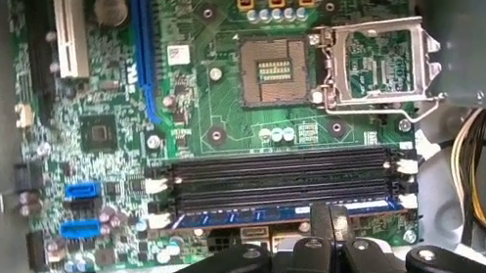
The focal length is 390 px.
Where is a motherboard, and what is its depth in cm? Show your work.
Location: (214, 36)
Edge pixels: (15, 76), (417, 51)
Apparent span = √((417 - 15)² + (76 - 51)²) = 403 px
Real span ≈ 24.1 cm
Depth = focal length × real span / apparent span = 390 × 24.1 / 403 = 23.3 cm
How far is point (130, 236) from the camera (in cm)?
24.0
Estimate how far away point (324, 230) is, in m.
0.140
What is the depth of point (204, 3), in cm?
23.4
